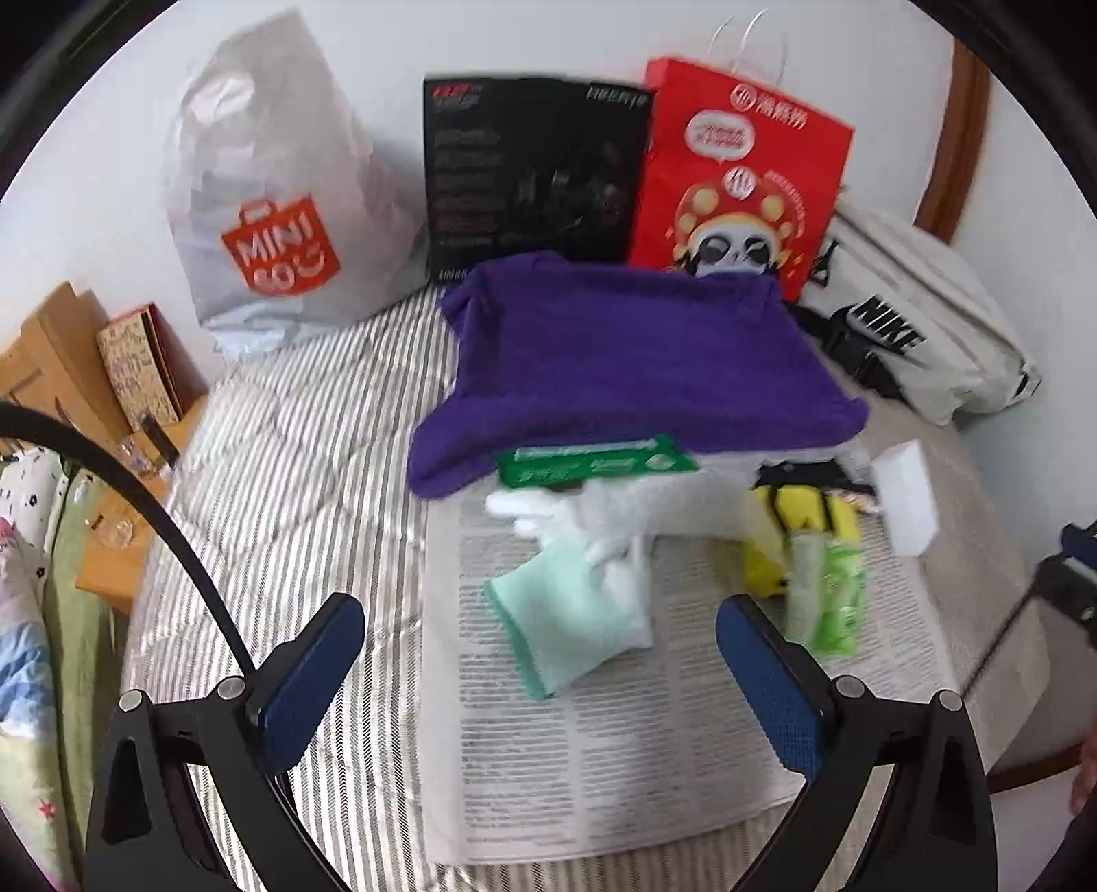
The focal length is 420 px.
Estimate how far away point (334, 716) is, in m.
0.178
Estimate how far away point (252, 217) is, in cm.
21.7
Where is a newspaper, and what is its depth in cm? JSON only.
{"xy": [653, 750], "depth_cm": 17.6}
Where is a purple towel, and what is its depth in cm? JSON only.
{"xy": [569, 354], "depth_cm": 34.9}
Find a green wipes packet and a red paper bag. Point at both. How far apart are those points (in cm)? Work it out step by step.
Green wipes packet: pixel (531, 466), depth ~ 27.3 cm
Red paper bag: pixel (744, 165), depth ~ 30.4 cm
Offset in the image plane ~ 37.3 cm
Depth offset = 30.4 - 27.3 = 3.1 cm
Straight-line distance = sqrt(offset in the image plane**2 + depth offset**2) = sqrt(37.3**2 + 3.1**2) = 37.4 cm
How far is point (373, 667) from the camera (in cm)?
19.8
